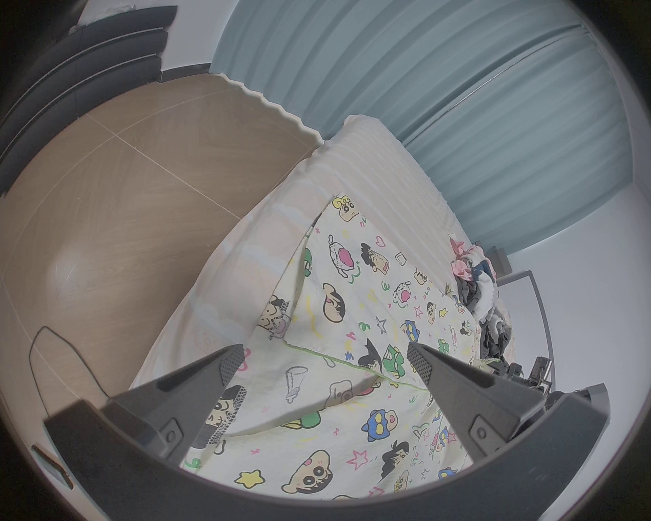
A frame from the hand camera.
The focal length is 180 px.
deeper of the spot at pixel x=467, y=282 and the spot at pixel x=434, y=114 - the spot at pixel x=434, y=114
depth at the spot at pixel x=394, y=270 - 29.0 centimeters
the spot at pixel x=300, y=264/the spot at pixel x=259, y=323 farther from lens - the spot at pixel x=300, y=264
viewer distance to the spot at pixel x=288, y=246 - 19.0 centimeters
